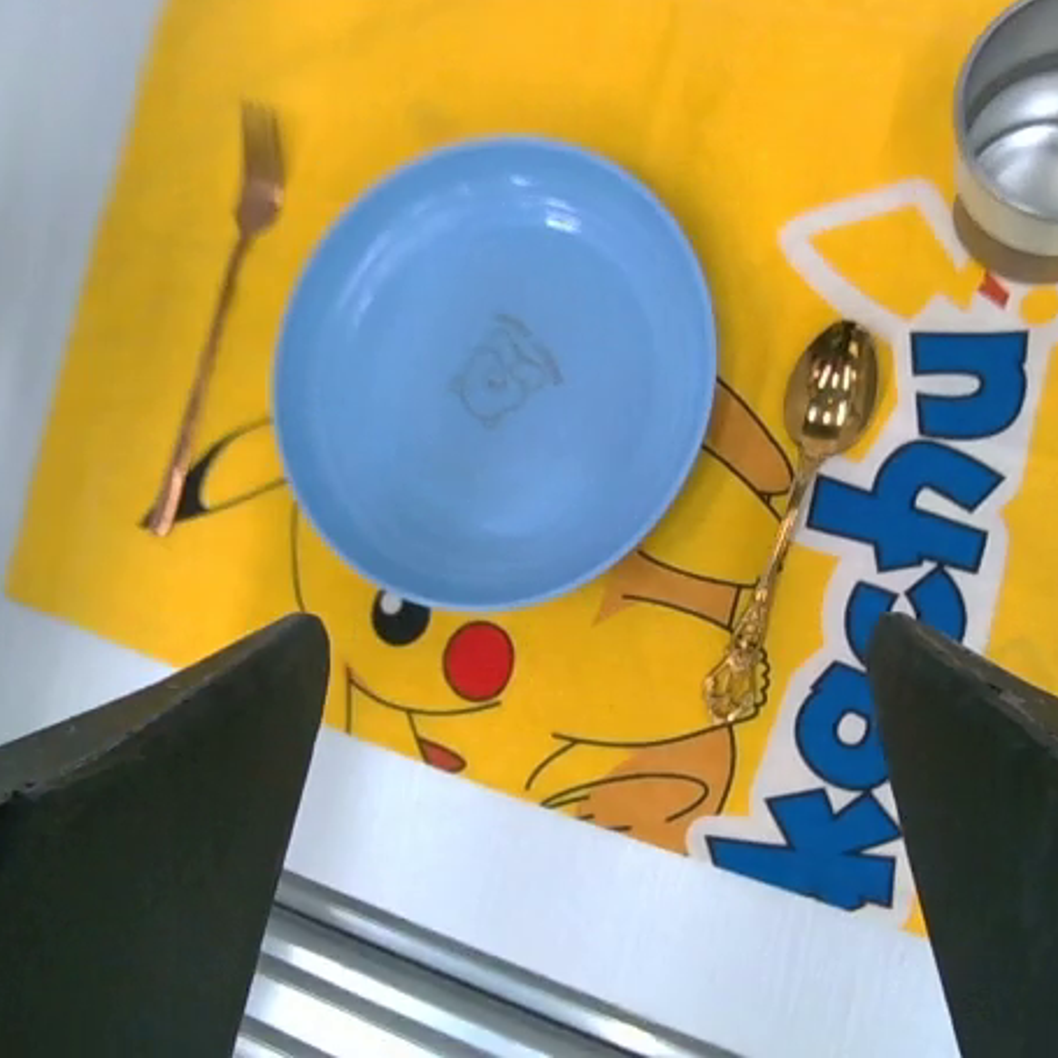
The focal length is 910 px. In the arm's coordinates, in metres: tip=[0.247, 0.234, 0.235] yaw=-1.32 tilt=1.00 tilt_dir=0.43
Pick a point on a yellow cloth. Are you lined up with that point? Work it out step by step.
Yellow cloth: pixel (770, 80)
Spot straight below the gripper: (750, 616)
Error right in the image ≈ 0.012 m
Error up in the image ≈ 0.223 m
Image right, in the arm's axes = (cos(yaw), sin(yaw)) = (cos(-1.32), sin(-1.32)) = (0.248, -0.969)
Image up, in the arm's axes = (-sin(yaw), cos(yaw)) = (0.969, 0.248)
Move = error right × image right + error up × image up = 0.012 × (0.248, -0.969) + 0.223 × (0.969, 0.248) = (0.219, 0.044) m
Goal = tip + move = (0.247, 0.234) + (0.219, 0.044) = (0.466, 0.278) m
Distance to move = √(0.219² + 0.044²) = 0.223 m
Lined up (within 0.02 m)? 0.223 ≥ 0.02, so no
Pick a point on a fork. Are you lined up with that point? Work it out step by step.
Fork: pixel (259, 203)
Spot straight below the gripper: (750, 616)
Error right in the image ≈ -0.236 m
Error up in the image ≈ 0.198 m
Image right, in the arm's axes = (cos(yaw), sin(yaw)) = (cos(-1.32), sin(-1.32)) = (0.248, -0.969)
Image up, in the arm's axes = (-sin(yaw), cos(yaw)) = (0.969, 0.248)
Move = error right × image right + error up × image up = -0.236 × (0.248, -0.969) + 0.198 × (0.969, 0.248) = (0.133, 0.278) m
Goal = tip + move = (0.247, 0.234) + (0.133, 0.278) = (0.380, 0.512) m
Distance to move = √(0.133² + 0.278²) = 0.308 m
Lined up (within 0.02 m)? 0.308 ≥ 0.02, so no
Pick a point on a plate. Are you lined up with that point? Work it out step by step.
Plate: pixel (496, 361)
Spot straight below the gripper: (750, 616)
Error right in the image ≈ -0.109 m
Error up in the image ≈ 0.111 m
Image right, in the arm's axes = (cos(yaw), sin(yaw)) = (cos(-1.32), sin(-1.32)) = (0.248, -0.969)
Image up, in the arm's axes = (-sin(yaw), cos(yaw)) = (0.969, 0.248)
Move = error right × image right + error up × image up = -0.109 × (0.248, -0.969) + 0.111 × (0.969, 0.248) = (0.081, 0.133) m
Goal = tip + move = (0.247, 0.234) + (0.081, 0.133) = (0.328, 0.367) m
Distance to move = √(0.081² + 0.133²) = 0.156 m
Lined up (within 0.02 m)? 0.156 ≥ 0.02, so no
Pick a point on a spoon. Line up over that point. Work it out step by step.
Spoon: pixel (833, 382)
Spot straight below the gripper: (750, 616)
Error right in the image ≈ 0.035 m
Error up in the image ≈ 0.088 m
Image right, in the arm's axes = (cos(yaw), sin(yaw)) = (cos(-1.32), sin(-1.32)) = (0.248, -0.969)
Image up, in the arm's axes = (-sin(yaw), cos(yaw)) = (0.969, 0.248)
Move = error right × image right + error up × image up = 0.035 × (0.248, -0.969) + 0.088 × (0.969, 0.248) = (0.094, -0.012) m
Goal = tip + move = (0.247, 0.234) + (0.094, -0.012) = (0.341, 0.222) m
Distance to move = √(0.094² + (-0.012)²) = 0.095 m
Already lined up (within 0.02 m)? 0.095 ≥ 0.02, so no
